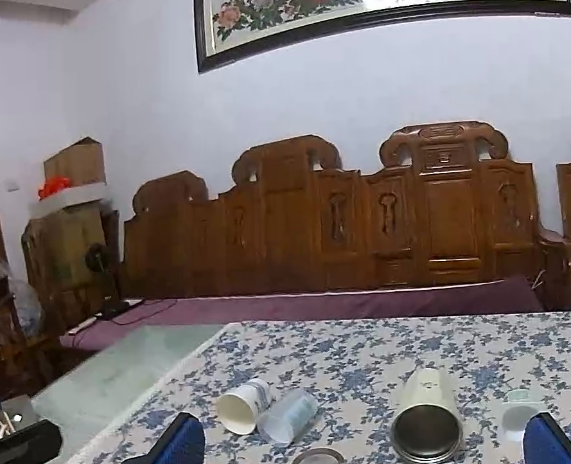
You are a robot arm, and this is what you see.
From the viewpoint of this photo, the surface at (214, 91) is 192.6 cm away.
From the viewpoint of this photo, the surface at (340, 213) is 166.6 cm away.
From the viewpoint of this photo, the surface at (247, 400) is 55.5 cm away.
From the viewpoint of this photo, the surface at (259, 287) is 180.8 cm away.
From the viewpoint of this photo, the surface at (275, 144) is 180.0 cm away.
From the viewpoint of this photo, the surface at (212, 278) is 193.1 cm away.
